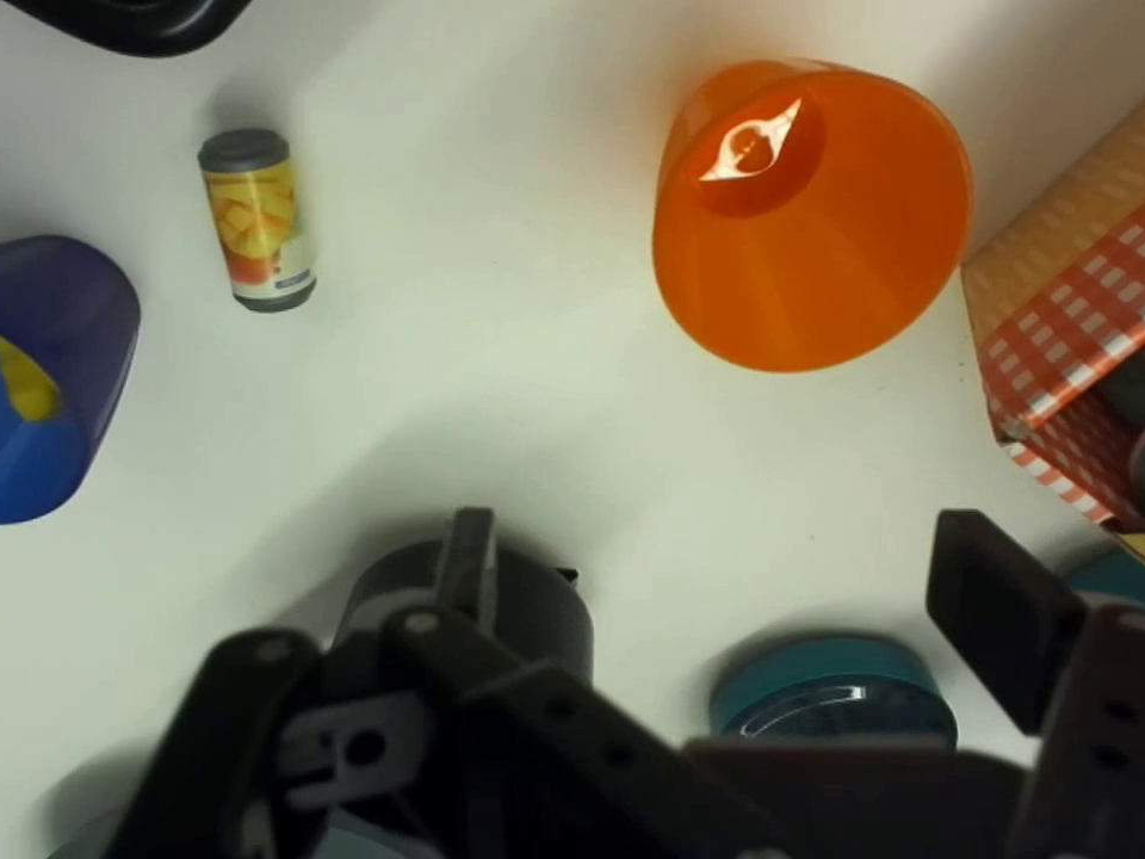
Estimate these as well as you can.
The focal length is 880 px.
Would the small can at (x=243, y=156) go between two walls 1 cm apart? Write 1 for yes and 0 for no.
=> 0
